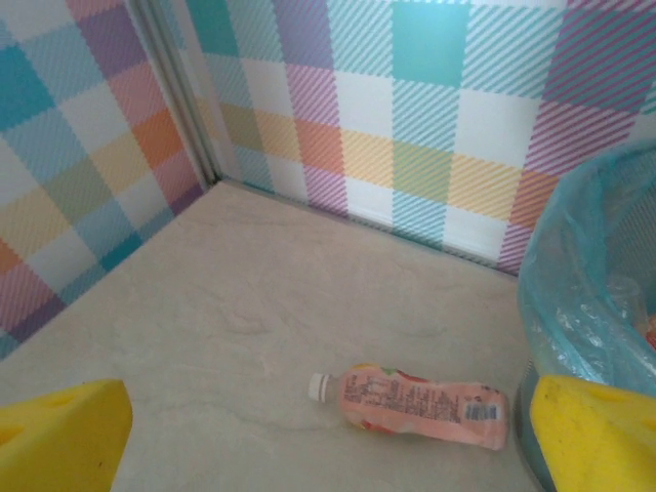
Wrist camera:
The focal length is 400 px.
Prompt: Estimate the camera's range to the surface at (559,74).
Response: 40.1 cm

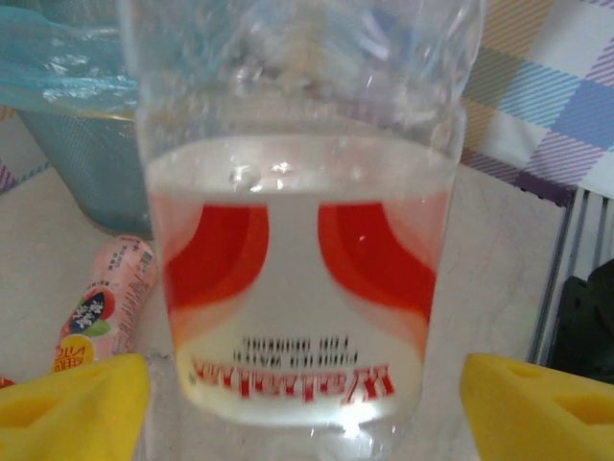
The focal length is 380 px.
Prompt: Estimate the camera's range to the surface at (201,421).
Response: 37.0 cm

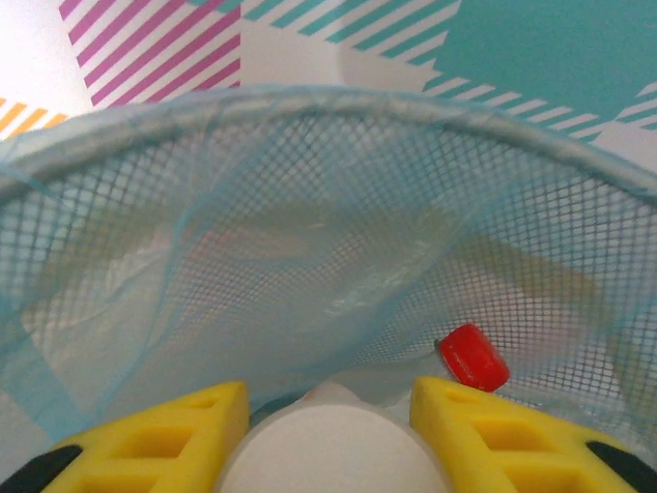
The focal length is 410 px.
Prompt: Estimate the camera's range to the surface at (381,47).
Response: 17.7 cm

